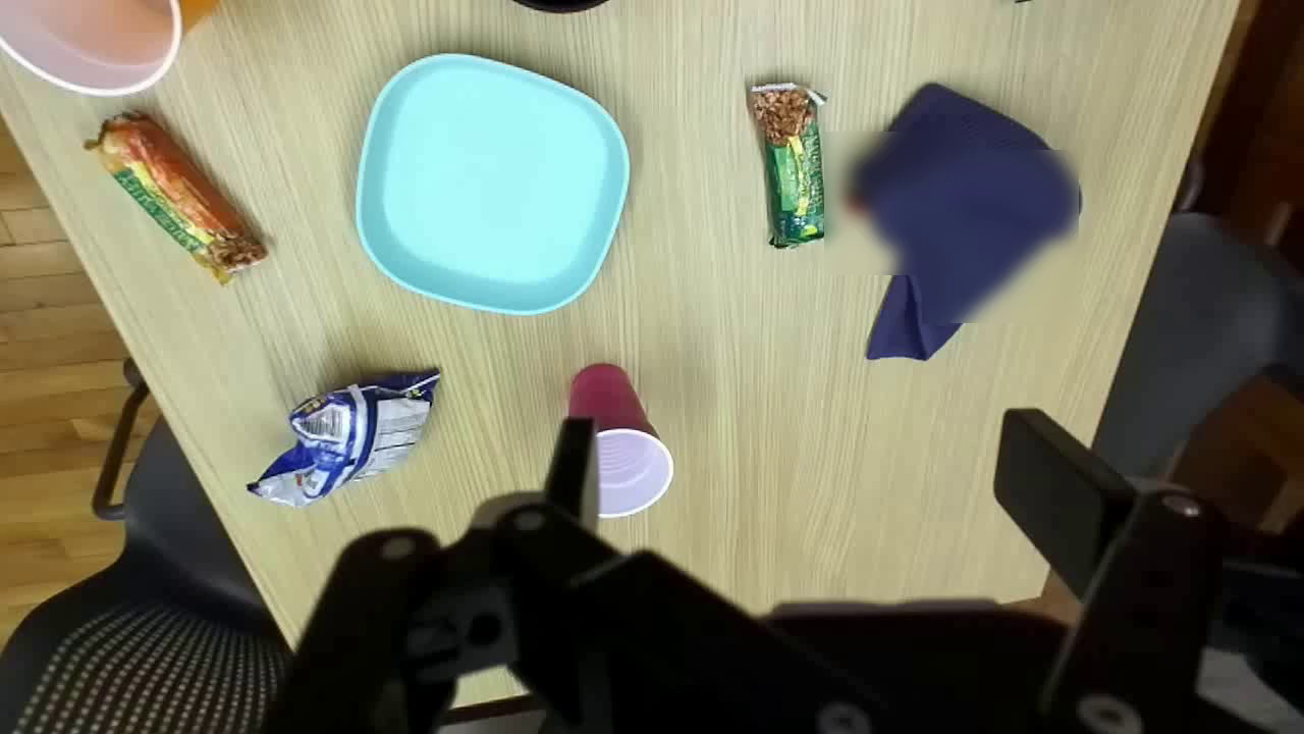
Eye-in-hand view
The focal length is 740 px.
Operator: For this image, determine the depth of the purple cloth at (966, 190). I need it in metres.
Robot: It's about 0.565 metres away.
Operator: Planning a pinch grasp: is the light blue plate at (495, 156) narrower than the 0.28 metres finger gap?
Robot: yep
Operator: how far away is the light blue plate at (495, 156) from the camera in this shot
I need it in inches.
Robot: Depth: 21.9 inches.
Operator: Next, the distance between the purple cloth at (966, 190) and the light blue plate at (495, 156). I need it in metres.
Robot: I get 0.357 metres.
